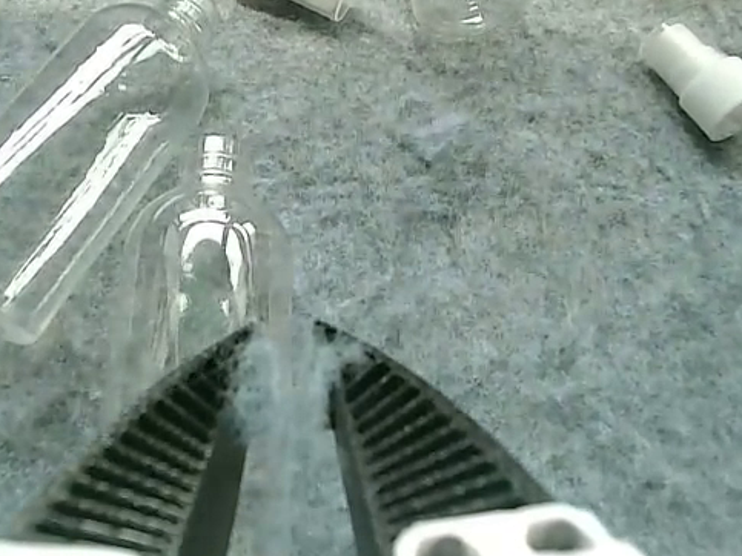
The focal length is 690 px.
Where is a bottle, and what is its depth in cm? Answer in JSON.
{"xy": [6, 232], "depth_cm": 16.0}
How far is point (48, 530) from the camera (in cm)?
8.1
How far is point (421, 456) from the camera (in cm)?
9.3
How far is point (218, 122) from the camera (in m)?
0.220
